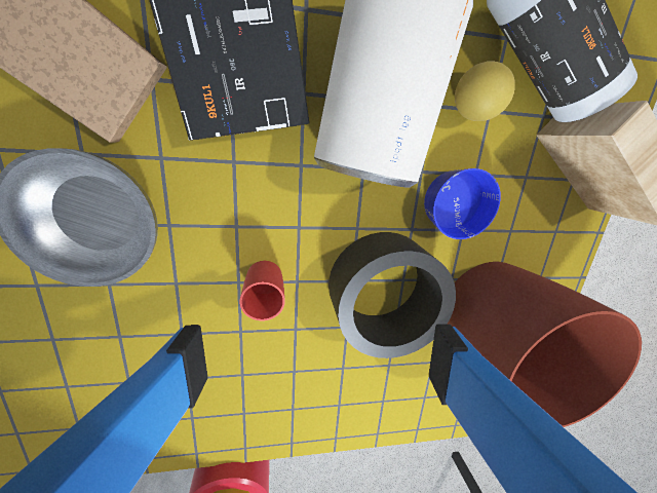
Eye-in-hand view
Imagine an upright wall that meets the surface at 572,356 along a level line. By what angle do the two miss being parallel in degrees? 3
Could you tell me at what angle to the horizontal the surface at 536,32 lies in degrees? 61
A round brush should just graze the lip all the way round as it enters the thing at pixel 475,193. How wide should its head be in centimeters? 6
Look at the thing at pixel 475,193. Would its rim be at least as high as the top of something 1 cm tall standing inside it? Yes
